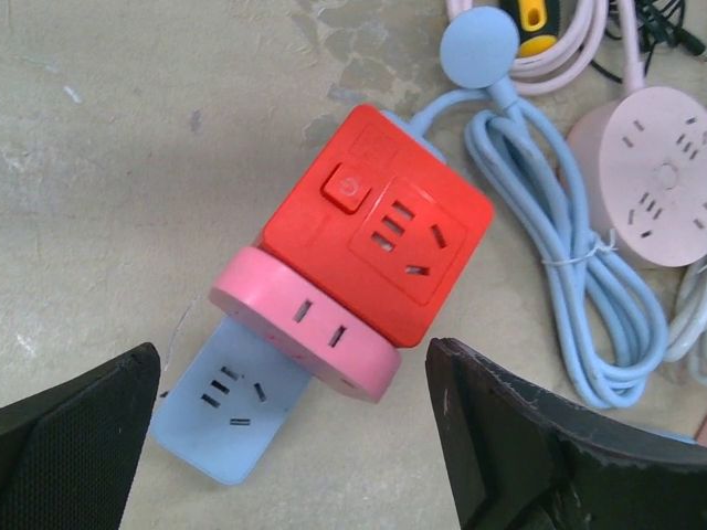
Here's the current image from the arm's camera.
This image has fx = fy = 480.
The distance between the camera and the spot at <419, 462> comes out to 234 mm.
From the camera's viewpoint, the farther of the spot at <640, 393> and the spot at <98, 151> is the spot at <640, 393>.
In camera coordinates, the spot at <456, 45> has a depth of 233 mm.
Measured in 3D, the distance from the spot at <456, 45> to the spot at <78, 267> is 201 mm.
